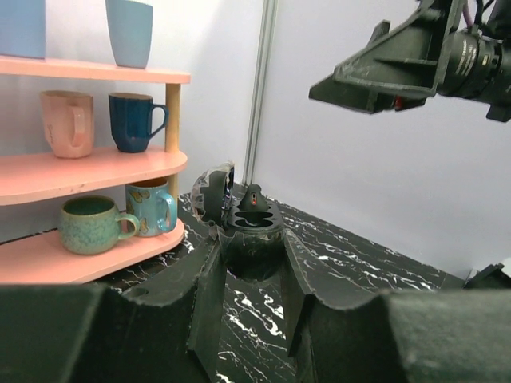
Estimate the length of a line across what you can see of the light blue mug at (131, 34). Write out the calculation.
Actual span ≈ 7.1 cm
Opposite edges: (109, 34), (152, 34)
Span in the image = 152 − 109 = 43 px
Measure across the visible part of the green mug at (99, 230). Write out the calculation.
Actual span ≈ 11.2 cm
Opposite edges: (99, 195), (99, 253)
Span in the image = 253 − 195 = 58 px
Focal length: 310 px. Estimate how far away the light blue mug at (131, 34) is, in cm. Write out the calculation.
Distance from the camera = focal length × actual span / span in the image = 310 × 7.1 / 43 = 51.2 cm
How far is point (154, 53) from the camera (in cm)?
73.1
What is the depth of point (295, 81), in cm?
94.7
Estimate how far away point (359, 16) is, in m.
0.785
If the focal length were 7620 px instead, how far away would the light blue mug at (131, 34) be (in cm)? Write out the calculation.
Distance from the camera = focal length × actual span / span in the image = 7620 × 7.1 / 43 = 1258.2 cm
